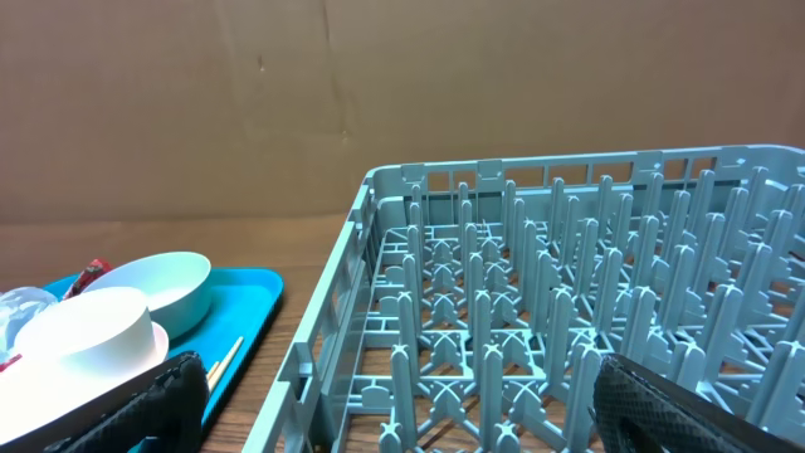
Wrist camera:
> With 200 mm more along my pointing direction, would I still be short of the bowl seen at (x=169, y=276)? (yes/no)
Yes
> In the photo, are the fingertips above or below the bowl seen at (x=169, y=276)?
In the photo, the fingertips are below the bowl seen at (x=169, y=276).
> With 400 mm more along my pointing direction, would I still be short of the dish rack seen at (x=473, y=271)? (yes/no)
No
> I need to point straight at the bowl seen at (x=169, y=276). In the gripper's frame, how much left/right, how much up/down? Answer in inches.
Move the gripper 10.2 in to the left and 6.7 in down.
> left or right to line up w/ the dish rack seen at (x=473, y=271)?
Easy: right.
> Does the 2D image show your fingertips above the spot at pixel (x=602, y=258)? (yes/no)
No.
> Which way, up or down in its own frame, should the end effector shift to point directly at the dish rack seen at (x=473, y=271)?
Go down.
